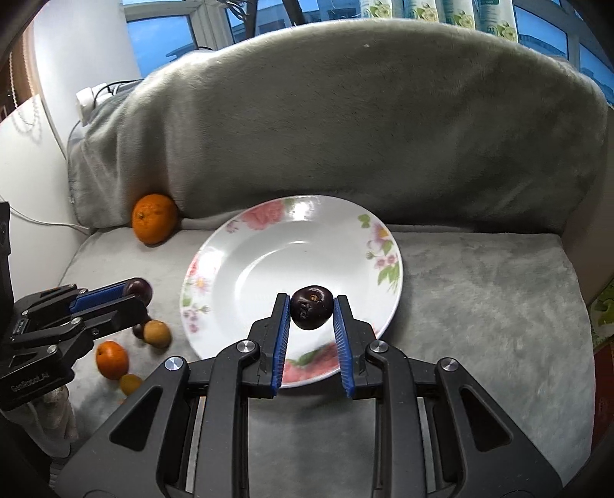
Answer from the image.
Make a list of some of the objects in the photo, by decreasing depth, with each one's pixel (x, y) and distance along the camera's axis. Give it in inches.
1. orange fruit: [155, 217]; 10.4 in
2. white floral plate: [288, 245]; 8.9 in
3. yellow-brown round fruit: [156, 333]; 6.5 in
4. gray plush blanket: [406, 122]; 6.1 in

